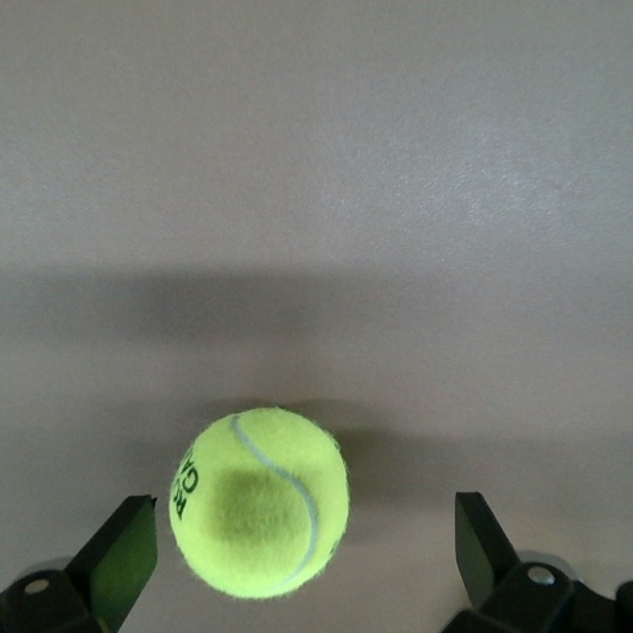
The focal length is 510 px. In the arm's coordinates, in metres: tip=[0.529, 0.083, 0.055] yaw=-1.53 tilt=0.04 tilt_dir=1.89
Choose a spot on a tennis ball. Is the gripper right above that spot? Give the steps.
Tennis ball: pixel (259, 497)
Going straight down, the gripper lands at: (307, 496)
Offset right in the image ≈ -0.015 m
Offset up in the image ≈ 0.002 m
Image right, in the arm's axes = (cos(yaw), sin(yaw)) = (cos(-1.53), sin(-1.53)) = (0.041, -0.999)
Image up, in the arm's axes = (-sin(yaw), cos(yaw)) = (0.999, 0.041)
Move = offset right × image right + offset up × image up = -0.015 × (0.041, -0.999) + 0.002 × (0.999, 0.041) = (0.001, 0.015) m
Target = tip + move = (0.529, 0.083) + (0.001, 0.015) = (0.530, 0.098) m
Distance to move = √(0.001² + 0.015²) = 0.015 m
Lined up (within 0.02 m)? 0.015 < 0.02, so yes
